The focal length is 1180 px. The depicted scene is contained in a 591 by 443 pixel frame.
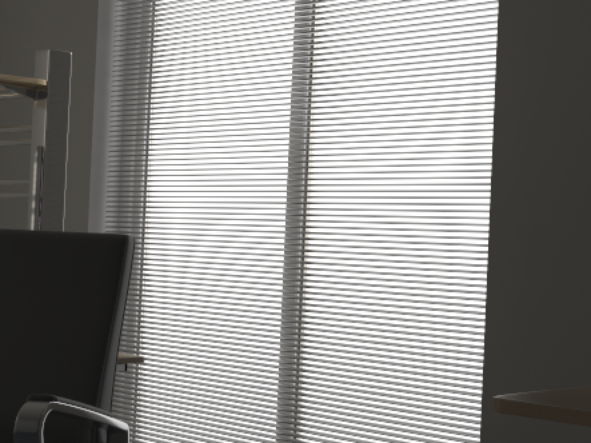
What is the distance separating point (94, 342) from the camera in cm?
225

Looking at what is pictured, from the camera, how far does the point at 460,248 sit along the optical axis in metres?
3.65

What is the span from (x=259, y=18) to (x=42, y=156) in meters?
1.25

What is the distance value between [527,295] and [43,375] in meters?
1.48

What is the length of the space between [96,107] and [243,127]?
28.2 inches

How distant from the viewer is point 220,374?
429 cm

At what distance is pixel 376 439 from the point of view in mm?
3704

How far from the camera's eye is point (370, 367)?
374 cm

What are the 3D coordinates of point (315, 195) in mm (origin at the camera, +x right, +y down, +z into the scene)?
(71, -90, 4139)

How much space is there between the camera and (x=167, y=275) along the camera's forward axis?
4.54 meters

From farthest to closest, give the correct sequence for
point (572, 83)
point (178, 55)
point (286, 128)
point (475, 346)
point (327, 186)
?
point (178, 55), point (286, 128), point (327, 186), point (475, 346), point (572, 83)

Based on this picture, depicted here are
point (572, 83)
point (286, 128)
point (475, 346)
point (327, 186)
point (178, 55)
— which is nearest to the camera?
point (572, 83)

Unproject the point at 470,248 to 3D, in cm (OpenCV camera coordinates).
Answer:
(54, 8, 362)

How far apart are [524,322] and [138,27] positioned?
7.24 feet

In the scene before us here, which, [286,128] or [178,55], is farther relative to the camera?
[178,55]

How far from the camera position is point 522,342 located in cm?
324

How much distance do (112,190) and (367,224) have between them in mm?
1351

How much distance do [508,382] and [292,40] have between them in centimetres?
150

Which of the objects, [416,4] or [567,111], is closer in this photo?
[567,111]

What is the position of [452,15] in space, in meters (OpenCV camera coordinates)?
(0.48, -0.63, 3.60)

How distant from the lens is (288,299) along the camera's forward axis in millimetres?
4179

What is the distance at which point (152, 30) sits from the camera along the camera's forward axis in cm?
486

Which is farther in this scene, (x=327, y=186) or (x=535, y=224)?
(x=327, y=186)
